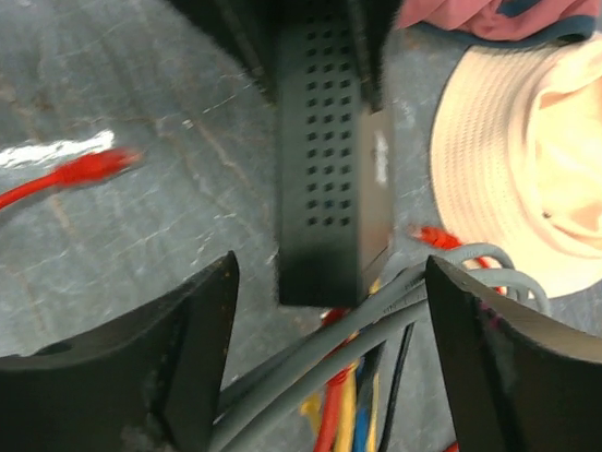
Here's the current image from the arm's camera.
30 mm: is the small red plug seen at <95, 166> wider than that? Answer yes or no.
no
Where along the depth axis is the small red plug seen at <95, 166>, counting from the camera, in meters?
I'd estimate 0.240 m.
